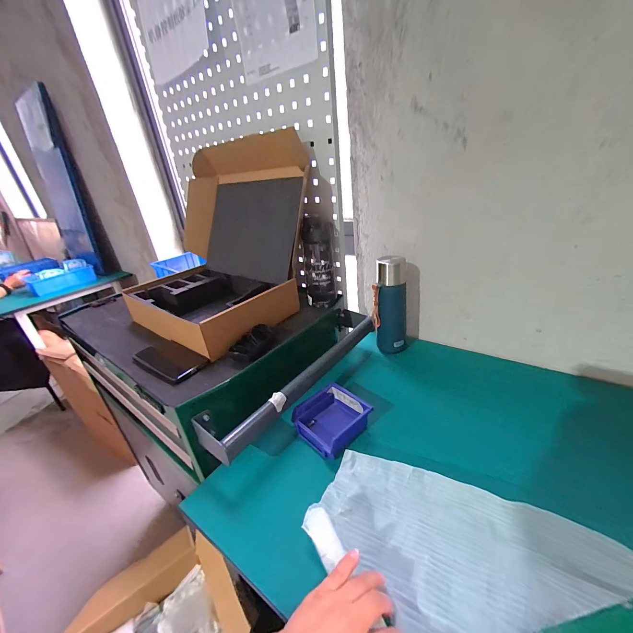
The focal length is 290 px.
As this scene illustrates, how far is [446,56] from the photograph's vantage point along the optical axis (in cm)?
49.7

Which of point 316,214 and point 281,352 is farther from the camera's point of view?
point 316,214

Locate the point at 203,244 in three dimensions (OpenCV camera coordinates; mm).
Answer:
(-331, -209, 857)

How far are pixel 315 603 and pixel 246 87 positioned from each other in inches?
34.99

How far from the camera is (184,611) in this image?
565 mm

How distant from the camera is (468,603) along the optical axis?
306 millimetres

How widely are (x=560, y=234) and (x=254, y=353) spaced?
1.916ft

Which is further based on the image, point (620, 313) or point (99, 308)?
point (99, 308)

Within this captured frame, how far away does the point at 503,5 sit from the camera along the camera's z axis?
16.96 inches

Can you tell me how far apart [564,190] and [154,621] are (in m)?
1.10

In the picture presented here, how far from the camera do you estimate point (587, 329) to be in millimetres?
546

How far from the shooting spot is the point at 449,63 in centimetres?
49.9

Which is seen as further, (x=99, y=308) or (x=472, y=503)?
(x=99, y=308)

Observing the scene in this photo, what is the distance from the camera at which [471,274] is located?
0.63 meters

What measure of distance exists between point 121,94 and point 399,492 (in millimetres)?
1614

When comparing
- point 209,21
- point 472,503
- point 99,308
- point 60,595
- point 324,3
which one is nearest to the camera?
point 472,503

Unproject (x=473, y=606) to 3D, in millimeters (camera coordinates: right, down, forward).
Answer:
(162, 300, 303)

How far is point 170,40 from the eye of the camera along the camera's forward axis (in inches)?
28.48

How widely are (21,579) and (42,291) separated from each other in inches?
47.74

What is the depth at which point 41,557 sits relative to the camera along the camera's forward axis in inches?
49.23

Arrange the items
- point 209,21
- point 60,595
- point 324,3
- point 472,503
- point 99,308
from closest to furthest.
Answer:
1. point 472,503
2. point 324,3
3. point 209,21
4. point 99,308
5. point 60,595

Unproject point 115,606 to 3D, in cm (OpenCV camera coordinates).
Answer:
(-38.2, 55.1, 55.8)

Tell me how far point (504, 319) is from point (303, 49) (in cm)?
67.2
